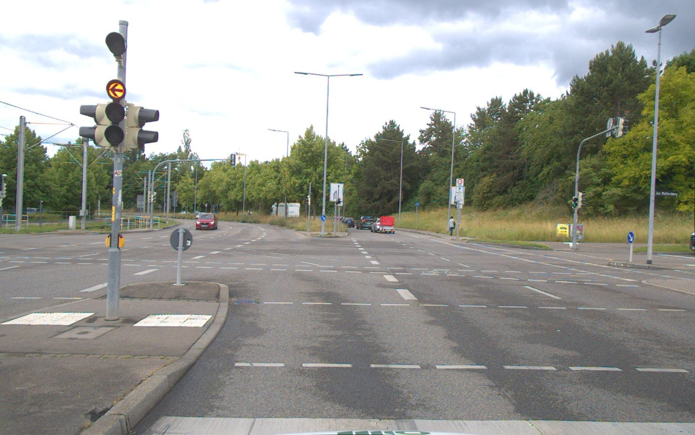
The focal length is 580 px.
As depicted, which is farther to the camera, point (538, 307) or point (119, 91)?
point (538, 307)

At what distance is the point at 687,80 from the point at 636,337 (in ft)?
161

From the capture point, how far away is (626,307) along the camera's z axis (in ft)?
33.6

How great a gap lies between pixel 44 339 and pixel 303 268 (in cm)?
1013

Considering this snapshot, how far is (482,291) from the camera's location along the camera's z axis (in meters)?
12.1

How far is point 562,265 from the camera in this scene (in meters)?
20.2

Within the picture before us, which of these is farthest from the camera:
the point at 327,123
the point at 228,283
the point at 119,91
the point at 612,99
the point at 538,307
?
the point at 612,99

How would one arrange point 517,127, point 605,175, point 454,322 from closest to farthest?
point 454,322 < point 605,175 < point 517,127

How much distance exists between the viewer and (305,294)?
1111 centimetres

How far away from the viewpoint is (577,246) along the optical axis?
33591 millimetres

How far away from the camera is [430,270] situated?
1677 centimetres

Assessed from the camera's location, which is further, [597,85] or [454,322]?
[597,85]

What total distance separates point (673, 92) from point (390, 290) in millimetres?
45905

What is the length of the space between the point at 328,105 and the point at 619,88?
26.8 meters

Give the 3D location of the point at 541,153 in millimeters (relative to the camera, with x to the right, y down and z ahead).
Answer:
(20440, -6222, 63390)

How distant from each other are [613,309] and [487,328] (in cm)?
325

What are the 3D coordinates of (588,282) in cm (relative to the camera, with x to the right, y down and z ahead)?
(577, 159, 1432)

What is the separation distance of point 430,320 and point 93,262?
12428 mm

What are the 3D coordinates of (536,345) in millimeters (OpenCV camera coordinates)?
(2191, 1495, 6969)

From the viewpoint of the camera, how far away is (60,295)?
10521 mm

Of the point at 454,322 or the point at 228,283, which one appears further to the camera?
the point at 228,283

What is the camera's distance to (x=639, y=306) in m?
10.4

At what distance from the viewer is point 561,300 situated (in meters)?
11.0
